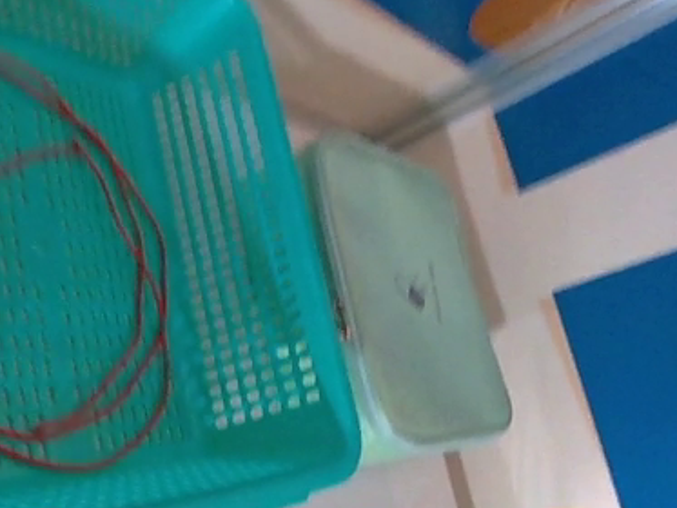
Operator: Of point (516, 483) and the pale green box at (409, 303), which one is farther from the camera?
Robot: point (516, 483)
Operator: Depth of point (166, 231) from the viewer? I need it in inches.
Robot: 19.6
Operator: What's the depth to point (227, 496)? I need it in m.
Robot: 0.330
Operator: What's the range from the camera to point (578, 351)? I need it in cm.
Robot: 71.8
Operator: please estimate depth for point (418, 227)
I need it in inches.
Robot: 24.9
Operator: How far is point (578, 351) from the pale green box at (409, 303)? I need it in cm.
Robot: 23.5
